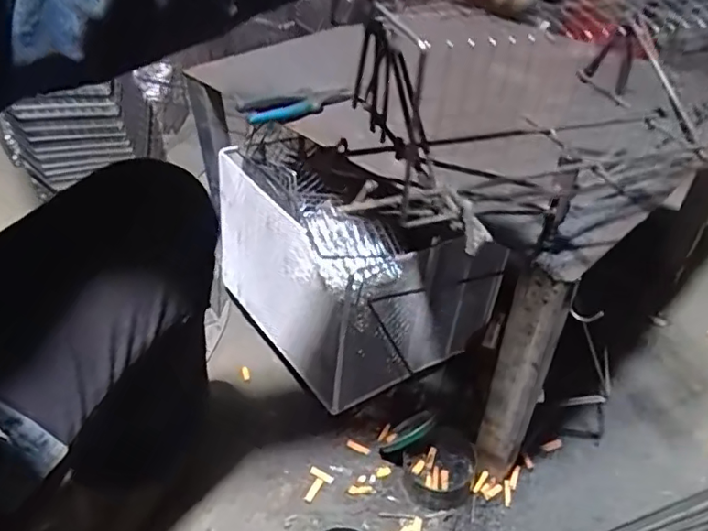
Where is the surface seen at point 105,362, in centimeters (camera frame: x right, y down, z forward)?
(-19.1, 7.5, 46.4)

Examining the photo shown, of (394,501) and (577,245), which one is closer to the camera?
(577,245)

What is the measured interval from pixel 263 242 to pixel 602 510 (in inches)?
22.61

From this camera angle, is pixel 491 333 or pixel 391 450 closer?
pixel 391 450

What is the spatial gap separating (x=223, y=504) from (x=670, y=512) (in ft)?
1.875

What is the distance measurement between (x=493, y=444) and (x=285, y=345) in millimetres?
327

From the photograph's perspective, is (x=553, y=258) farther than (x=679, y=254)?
No

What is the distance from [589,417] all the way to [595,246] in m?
0.392

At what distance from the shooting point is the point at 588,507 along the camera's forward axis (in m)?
0.733

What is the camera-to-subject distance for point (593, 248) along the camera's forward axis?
531 mm

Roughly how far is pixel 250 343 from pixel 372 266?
0.318 metres

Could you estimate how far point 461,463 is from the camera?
2.543 ft

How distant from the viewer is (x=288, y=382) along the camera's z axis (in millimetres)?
901

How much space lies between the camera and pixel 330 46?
0.948 metres

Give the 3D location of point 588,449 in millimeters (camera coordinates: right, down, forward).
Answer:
(331, 261, 802)

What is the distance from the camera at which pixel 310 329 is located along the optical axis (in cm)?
80.1

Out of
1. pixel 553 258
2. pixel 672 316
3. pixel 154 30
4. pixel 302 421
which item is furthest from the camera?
pixel 672 316

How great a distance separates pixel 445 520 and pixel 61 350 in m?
0.505

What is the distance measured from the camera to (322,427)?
0.854 meters

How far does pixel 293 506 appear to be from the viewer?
749mm

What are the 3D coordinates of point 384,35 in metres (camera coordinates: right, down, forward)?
(0.022, -0.162, 0.408)

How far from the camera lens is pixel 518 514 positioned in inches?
29.11

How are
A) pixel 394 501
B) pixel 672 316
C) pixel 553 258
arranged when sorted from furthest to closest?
1. pixel 672 316
2. pixel 394 501
3. pixel 553 258
